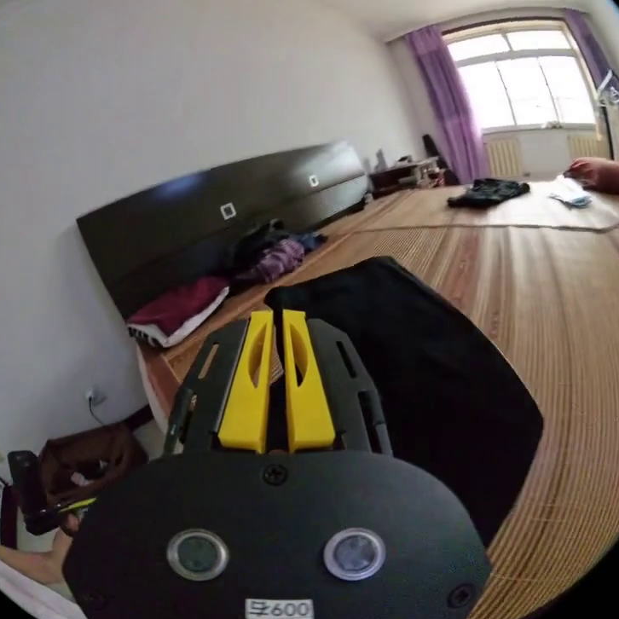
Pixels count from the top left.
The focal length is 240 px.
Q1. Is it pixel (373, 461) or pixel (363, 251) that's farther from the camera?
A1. Pixel (363, 251)

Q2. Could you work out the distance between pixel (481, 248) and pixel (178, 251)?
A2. 131.7 cm

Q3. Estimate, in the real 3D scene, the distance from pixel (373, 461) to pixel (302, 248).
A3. 112.6 cm

